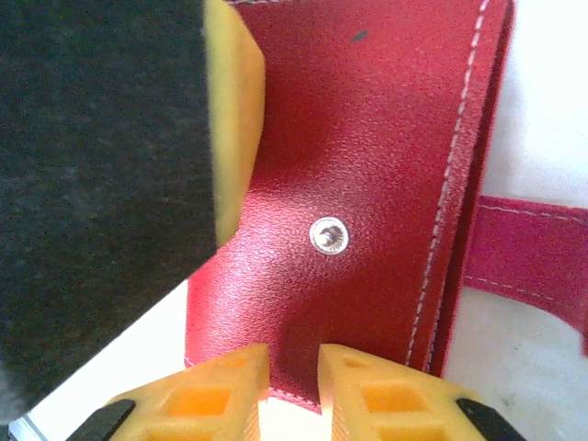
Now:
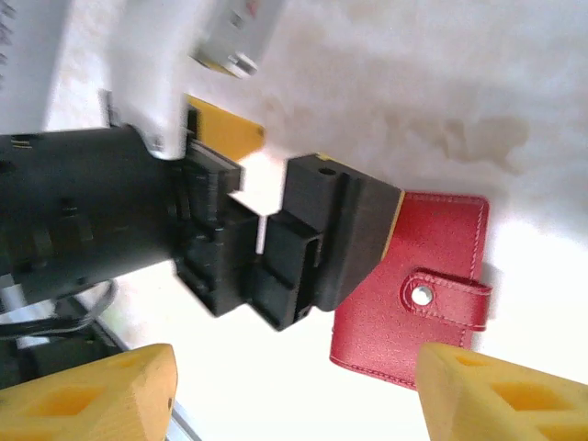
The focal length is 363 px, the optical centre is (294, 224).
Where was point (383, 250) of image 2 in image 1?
moved
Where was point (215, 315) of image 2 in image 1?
out of view
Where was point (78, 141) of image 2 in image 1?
moved
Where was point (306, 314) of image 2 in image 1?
moved
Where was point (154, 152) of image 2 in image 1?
out of view
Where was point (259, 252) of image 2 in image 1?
out of view
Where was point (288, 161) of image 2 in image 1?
moved
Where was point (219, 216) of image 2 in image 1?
moved
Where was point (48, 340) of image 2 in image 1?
out of view
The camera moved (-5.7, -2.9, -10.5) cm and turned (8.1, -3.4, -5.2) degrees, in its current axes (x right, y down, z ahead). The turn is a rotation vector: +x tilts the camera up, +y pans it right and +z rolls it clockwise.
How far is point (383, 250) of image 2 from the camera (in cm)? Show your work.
In image 1: it moved, so can't triangulate
Depth by eye ≈ 16.1 cm
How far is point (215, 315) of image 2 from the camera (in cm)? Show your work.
In image 1: out of view, so can't triangulate
Depth by eye ≈ 13.9 cm
